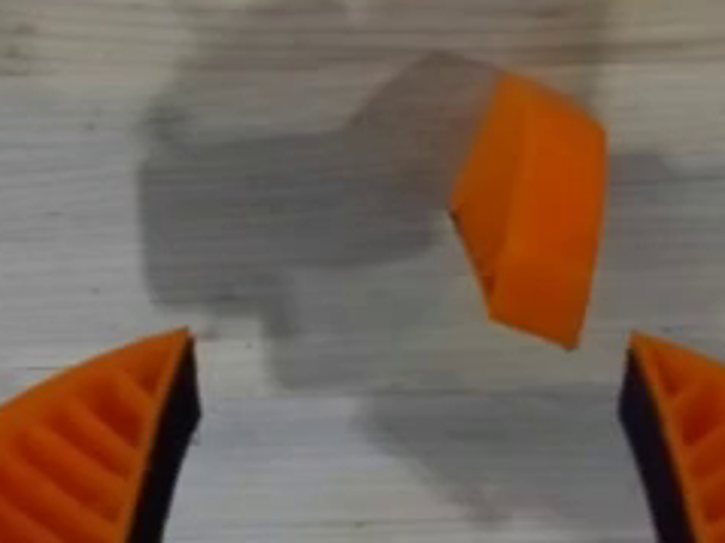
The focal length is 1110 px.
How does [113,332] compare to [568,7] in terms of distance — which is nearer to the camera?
[568,7]

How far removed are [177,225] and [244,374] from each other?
47mm

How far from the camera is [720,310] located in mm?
313

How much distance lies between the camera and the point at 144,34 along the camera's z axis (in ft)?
0.930

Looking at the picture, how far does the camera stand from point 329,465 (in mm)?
327

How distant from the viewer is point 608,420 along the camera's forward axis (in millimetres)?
325

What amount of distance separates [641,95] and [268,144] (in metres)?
0.099

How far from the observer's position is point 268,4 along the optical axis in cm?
28.2

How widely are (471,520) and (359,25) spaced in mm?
151

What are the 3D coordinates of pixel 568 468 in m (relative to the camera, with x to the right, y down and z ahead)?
(0.062, 0.059, 0.330)

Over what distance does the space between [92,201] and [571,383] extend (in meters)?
0.144

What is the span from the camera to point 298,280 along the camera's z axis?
1.008 feet

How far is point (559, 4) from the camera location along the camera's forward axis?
0.930ft

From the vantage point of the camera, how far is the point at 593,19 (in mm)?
285

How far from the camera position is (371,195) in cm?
30.0

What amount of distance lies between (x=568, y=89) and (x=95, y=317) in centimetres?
14.3

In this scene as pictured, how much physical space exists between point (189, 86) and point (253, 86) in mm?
16

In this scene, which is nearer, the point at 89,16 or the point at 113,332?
the point at 89,16

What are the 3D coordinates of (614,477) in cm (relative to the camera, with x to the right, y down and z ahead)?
(7.6, 6.2, 33.1)

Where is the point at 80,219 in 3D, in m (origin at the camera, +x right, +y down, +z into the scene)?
(-0.076, -0.014, 0.300)
